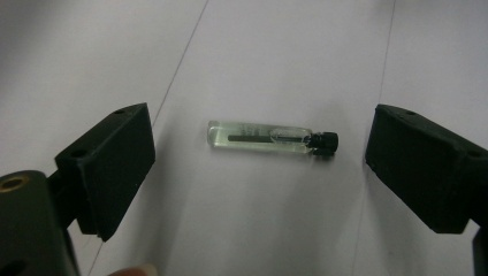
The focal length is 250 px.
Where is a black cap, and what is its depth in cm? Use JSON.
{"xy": [323, 140], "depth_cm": 10.3}
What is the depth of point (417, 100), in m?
0.116
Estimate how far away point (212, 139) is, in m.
0.108
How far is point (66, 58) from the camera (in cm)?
11.8
